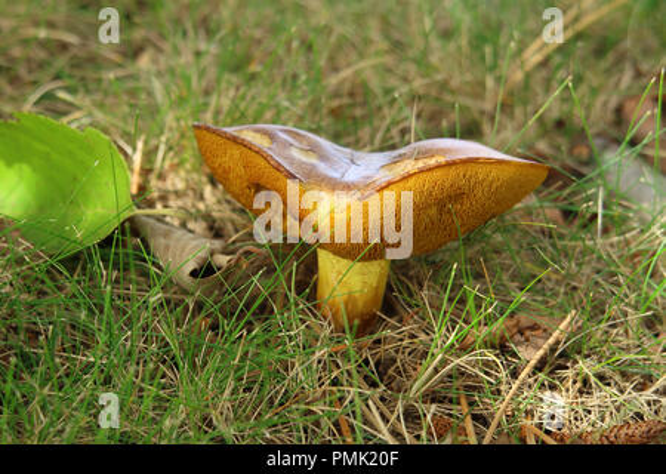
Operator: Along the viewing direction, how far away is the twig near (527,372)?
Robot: 24 centimetres
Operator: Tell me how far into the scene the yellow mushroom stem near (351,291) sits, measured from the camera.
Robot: 26 centimetres
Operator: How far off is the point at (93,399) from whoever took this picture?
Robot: 22 centimetres
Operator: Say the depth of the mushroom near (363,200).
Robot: 22 centimetres
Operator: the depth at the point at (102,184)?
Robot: 26 centimetres
